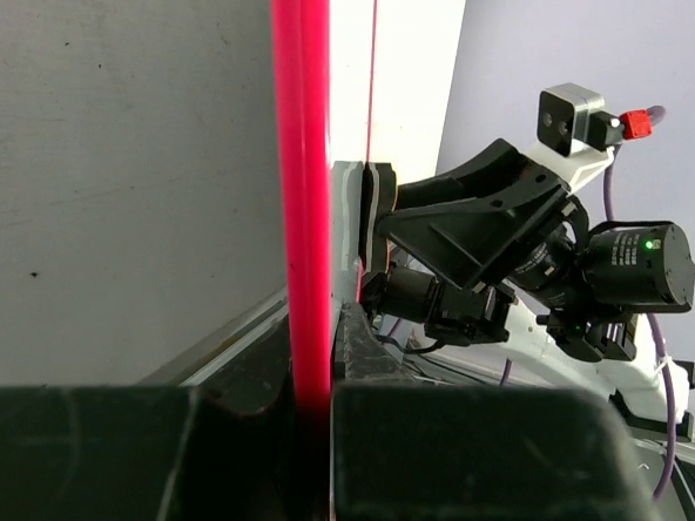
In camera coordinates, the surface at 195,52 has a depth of 19.6 cm.
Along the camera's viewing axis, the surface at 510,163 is 34.8 cm out.
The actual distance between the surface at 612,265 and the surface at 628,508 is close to 35.5 cm.
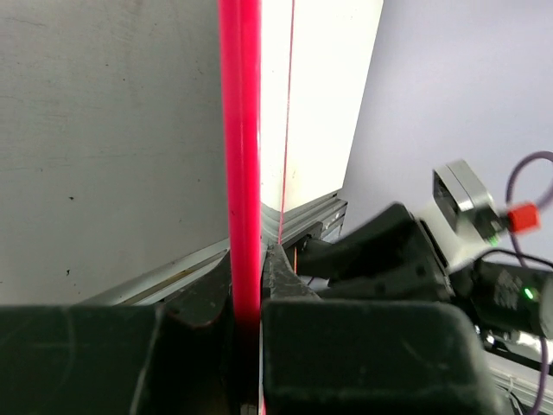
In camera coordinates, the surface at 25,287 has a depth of 17.8 cm.
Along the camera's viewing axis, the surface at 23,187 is 16.4 cm out.
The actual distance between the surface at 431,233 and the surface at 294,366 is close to 28.9 cm.
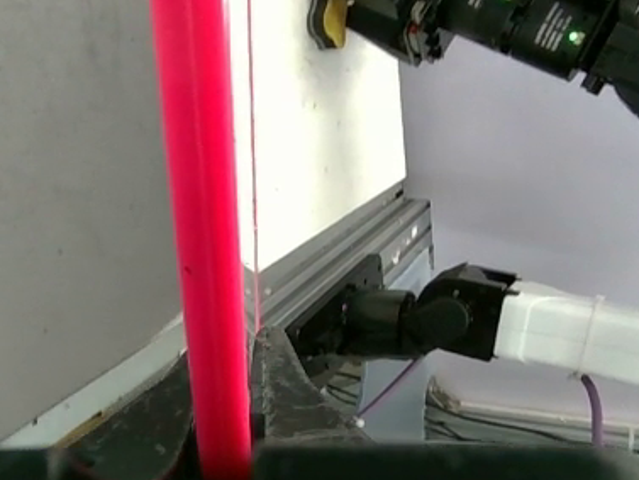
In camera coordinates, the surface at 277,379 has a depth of 10.5 cm.
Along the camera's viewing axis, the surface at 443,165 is 82.7 cm out.
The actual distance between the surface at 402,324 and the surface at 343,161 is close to 16.0 cm.
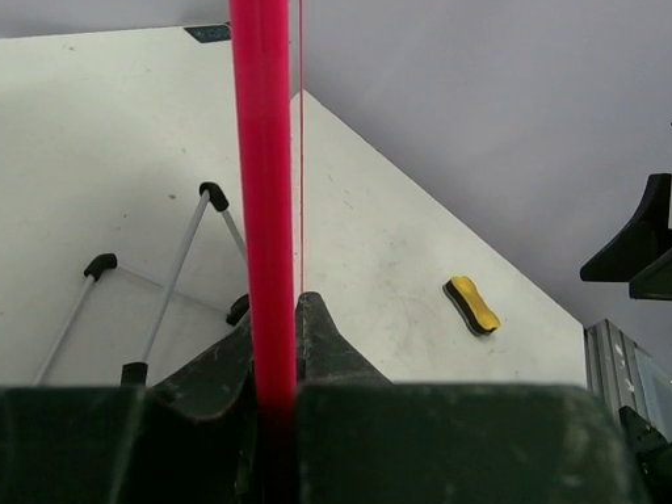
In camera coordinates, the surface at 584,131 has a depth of 71.2 cm.
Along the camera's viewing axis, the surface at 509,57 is 70.4 cm out.
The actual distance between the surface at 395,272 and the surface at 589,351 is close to 37.8 cm.
